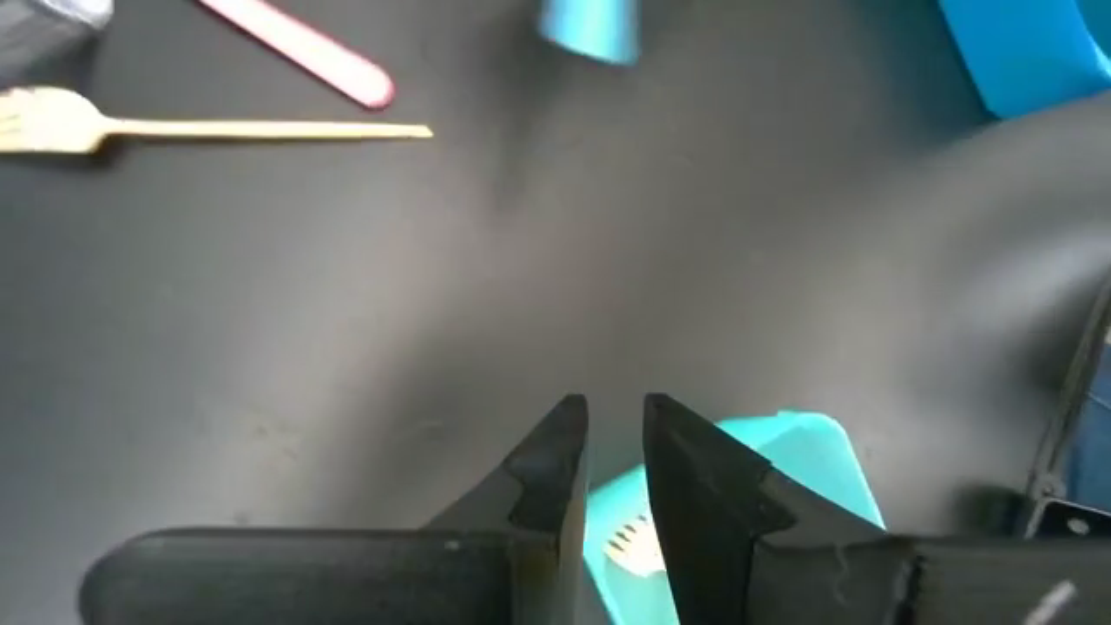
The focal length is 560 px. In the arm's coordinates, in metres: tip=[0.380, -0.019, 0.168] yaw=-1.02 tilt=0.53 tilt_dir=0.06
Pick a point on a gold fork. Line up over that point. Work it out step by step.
Gold fork: at (210, 125)
Where the gripper would land: (488, 398)
Offset right in the picture ≈ -0.128 m
Offset up in the picture ≈ 0.123 m
Picture right, in the arm's axes = (cos(yaw), sin(yaw)) = (cos(-1.02), sin(-1.02)) = (0.523, -0.852)
Picture up, in the arm's axes = (-sin(yaw), cos(yaw)) = (0.852, 0.523)
Move = offset right · picture right + offset up · picture up = -0.128 · (0.523, -0.852) + 0.123 · (0.852, 0.523) = (0.038, 0.173) m
New position = tip + move = (0.380, -0.019) + (0.038, 0.173) = (0.418, 0.154) m
Distance to move = √(0.038² + 0.173²) = 0.177 m
Lined up to begin with (within 0.02 m)? 0.177 ≥ 0.02, so no
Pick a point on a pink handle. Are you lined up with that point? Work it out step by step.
Pink handle: at (297, 51)
Where the gripper would land: (488, 398)
Offset right in the picture ≈ -0.093 m
Offset up in the picture ≈ 0.160 m
Picture right, in the arm's axes = (cos(yaw), sin(yaw)) = (cos(-1.02), sin(-1.02)) = (0.523, -0.852)
Picture up, in the arm's axes = (-sin(yaw), cos(yaw)) = (0.852, 0.523)
Move = offset right · picture right + offset up · picture up = -0.093 · (0.523, -0.852) + 0.160 · (0.852, 0.523) = (0.088, 0.163) m
New position = tip + move = (0.380, -0.019) + (0.088, 0.163) = (0.468, 0.144) m
Distance to move = √(0.088² + 0.163²) = 0.185 m
Lined up (within 0.02 m)? 0.185 ≥ 0.02, so no
